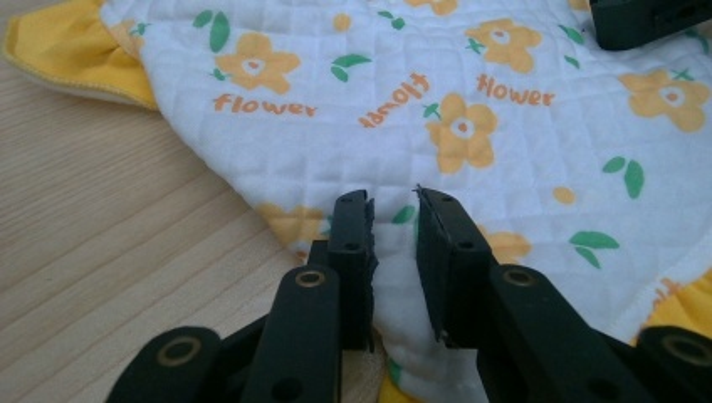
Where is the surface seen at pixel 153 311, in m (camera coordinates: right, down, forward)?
(-0.058, 0.032, 0.104)

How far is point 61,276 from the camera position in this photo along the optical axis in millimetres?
108

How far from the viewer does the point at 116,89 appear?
128 millimetres

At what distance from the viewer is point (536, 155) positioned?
0.107 metres

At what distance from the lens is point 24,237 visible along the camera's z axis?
11.2cm

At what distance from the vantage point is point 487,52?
136mm

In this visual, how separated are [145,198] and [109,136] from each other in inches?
1.23

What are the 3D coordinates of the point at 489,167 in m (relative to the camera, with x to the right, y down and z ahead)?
(0.038, -0.010, 0.105)

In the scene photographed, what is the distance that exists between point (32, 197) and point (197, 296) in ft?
0.221

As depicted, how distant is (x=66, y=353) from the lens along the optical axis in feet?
0.323

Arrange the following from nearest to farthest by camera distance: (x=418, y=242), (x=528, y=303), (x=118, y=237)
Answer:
(x=528, y=303)
(x=418, y=242)
(x=118, y=237)

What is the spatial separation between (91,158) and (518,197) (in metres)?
0.140

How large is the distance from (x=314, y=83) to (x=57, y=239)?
97mm

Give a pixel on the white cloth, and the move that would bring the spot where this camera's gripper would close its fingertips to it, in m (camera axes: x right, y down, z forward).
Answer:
(462, 101), offset (0.028, -0.042, 0.014)

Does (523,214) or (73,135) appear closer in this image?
(523,214)

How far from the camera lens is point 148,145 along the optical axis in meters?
0.129

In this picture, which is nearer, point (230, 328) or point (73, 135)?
point (230, 328)

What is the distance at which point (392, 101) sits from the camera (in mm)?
121
